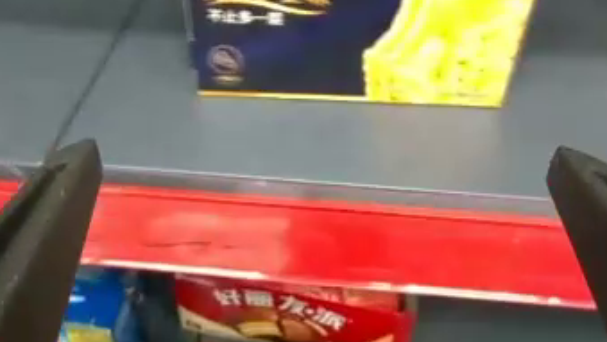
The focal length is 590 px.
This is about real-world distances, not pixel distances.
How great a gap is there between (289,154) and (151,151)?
2.65 inches

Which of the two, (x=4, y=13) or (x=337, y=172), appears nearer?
(x=337, y=172)

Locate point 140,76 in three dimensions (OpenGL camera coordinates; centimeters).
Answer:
(-9.2, 5.3, -32.9)

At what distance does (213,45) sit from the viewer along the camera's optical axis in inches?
11.86

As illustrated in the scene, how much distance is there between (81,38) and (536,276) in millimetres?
288

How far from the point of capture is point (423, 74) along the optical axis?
309mm

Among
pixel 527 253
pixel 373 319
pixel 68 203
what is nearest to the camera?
pixel 68 203

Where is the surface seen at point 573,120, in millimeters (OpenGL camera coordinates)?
(144, 26, -314)

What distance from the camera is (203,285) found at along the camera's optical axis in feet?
2.018

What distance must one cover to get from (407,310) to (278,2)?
0.399m

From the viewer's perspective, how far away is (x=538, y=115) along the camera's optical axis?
317mm

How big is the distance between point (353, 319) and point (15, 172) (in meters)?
0.405

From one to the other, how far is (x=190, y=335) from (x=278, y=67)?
0.451 meters

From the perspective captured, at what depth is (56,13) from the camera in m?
0.375

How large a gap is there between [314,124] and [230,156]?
49 mm

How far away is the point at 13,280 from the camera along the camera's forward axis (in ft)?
0.267

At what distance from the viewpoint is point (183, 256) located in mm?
280

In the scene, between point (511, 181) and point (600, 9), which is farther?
point (600, 9)

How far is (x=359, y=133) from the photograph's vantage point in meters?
0.301

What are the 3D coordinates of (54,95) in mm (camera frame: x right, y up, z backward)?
(-135, 40, -314)

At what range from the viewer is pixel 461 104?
0.319m

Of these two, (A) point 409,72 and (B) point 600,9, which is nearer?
(A) point 409,72

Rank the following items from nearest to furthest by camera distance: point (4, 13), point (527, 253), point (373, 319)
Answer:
point (527, 253), point (4, 13), point (373, 319)
